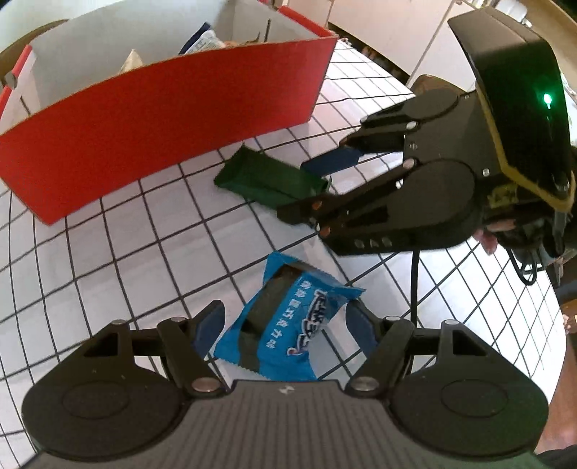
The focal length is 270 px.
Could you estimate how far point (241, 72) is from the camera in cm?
16.0

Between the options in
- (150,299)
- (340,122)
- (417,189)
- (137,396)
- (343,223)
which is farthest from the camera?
(340,122)

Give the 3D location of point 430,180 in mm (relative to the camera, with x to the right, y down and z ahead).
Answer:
(69, -29, 115)

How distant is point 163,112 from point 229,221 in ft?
0.316

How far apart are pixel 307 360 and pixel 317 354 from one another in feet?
0.101

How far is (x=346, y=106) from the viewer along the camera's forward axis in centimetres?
29.9

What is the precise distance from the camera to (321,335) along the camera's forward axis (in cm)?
18.0

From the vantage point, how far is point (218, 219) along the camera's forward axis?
20.3cm

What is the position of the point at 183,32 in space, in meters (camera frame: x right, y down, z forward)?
(-0.136, -0.276, 0.259)

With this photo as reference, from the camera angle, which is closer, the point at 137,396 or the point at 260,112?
the point at 137,396

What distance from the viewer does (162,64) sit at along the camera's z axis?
120mm

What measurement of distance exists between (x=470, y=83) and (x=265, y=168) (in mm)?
1883

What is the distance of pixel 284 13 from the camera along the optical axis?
0.200m

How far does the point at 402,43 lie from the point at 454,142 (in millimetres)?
2121

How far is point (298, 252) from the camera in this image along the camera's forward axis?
205 millimetres

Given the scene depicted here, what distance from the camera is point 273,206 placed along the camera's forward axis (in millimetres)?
210

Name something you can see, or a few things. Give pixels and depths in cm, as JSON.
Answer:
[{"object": "blue snack packet", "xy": [284, 320], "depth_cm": 14.1}, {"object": "red cardboard box", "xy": [162, 119], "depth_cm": 16.1}, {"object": "green bar", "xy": [267, 177], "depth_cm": 21.5}]
